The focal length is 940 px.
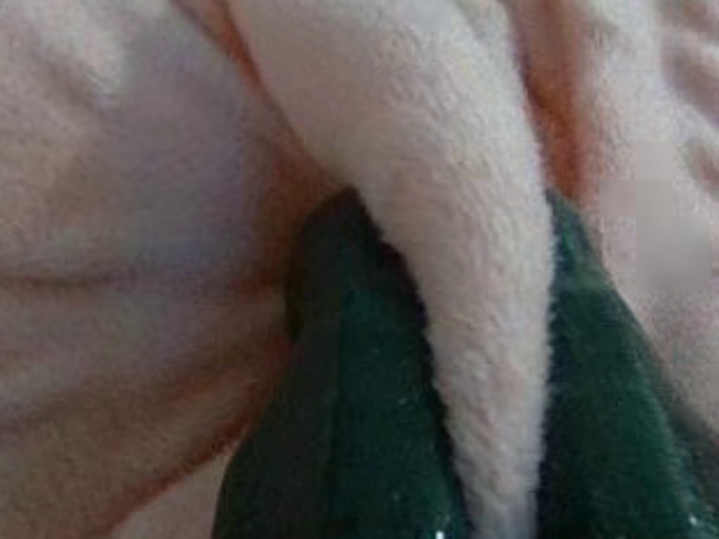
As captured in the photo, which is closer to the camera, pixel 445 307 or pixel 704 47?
pixel 445 307

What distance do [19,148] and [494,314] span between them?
51 mm

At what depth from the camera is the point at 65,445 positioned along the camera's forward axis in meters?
0.094

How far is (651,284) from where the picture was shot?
3.95 inches

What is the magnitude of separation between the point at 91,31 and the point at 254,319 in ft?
0.114

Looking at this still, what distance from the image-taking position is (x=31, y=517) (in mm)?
94

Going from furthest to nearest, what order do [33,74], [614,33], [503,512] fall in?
[614,33], [33,74], [503,512]

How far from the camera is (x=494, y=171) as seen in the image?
0.073 meters

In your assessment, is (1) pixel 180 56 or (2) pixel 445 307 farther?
(1) pixel 180 56

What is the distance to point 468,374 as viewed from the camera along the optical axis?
0.065 m

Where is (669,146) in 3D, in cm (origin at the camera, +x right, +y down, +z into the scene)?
(3.8, -1.5, 11.3)

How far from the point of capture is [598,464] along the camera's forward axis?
6.2 cm

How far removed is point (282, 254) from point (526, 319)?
3.6 centimetres

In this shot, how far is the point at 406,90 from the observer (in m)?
0.079

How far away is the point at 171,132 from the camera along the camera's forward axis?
0.316ft

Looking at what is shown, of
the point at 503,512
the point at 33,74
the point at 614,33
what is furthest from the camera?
the point at 614,33

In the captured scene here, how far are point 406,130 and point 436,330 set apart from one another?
0.061 feet

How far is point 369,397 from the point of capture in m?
0.063

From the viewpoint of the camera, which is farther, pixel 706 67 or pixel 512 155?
pixel 706 67

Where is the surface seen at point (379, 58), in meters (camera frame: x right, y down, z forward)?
(0.002, -0.019, 0.083)

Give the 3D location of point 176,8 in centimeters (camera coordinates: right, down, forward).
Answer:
(-2.0, -2.9, 10.2)
